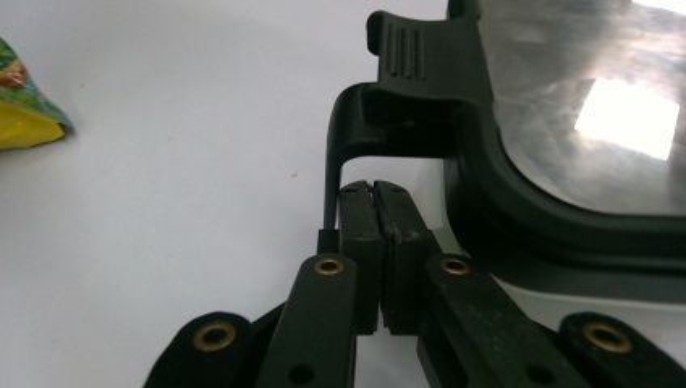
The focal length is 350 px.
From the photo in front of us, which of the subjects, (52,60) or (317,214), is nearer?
(317,214)

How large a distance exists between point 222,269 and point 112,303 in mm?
44

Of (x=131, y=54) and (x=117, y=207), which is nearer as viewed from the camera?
(x=117, y=207)

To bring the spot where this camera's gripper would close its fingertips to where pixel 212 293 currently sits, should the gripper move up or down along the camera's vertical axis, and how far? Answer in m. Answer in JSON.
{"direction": "down", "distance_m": 0.032}

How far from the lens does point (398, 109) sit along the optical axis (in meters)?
0.071

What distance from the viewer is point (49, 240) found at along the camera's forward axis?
154 mm

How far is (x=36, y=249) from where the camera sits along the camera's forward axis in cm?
15.2

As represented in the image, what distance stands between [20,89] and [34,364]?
12.8cm

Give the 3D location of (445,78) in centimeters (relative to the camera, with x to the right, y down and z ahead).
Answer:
(2.1, -2.4, 7.2)

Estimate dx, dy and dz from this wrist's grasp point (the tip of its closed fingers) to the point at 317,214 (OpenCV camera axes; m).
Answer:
(-0.019, 0.002, 0.037)

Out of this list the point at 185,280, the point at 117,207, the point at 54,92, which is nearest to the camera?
the point at 185,280

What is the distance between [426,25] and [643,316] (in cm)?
10.0

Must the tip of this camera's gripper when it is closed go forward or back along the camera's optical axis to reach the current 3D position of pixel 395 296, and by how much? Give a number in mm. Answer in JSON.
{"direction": "back", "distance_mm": 36}

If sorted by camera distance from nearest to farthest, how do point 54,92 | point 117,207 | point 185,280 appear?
1. point 185,280
2. point 117,207
3. point 54,92

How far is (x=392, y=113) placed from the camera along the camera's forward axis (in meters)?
0.072

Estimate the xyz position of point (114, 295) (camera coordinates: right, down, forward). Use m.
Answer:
(-0.090, 0.040, 0.138)

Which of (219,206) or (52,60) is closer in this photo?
(219,206)

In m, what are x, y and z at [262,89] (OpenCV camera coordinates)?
(-0.043, -0.057, 0.192)

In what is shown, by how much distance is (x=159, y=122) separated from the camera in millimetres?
186

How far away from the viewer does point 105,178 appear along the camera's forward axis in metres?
0.169

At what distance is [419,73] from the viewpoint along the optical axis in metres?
0.072

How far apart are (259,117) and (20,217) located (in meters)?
0.119

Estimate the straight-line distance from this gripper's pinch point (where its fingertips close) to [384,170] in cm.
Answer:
5.0

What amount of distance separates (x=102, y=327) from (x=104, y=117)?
4.59 inches

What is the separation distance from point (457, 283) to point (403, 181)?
0.091 meters

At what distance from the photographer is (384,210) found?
8.8cm

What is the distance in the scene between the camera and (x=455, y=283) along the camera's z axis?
65 millimetres
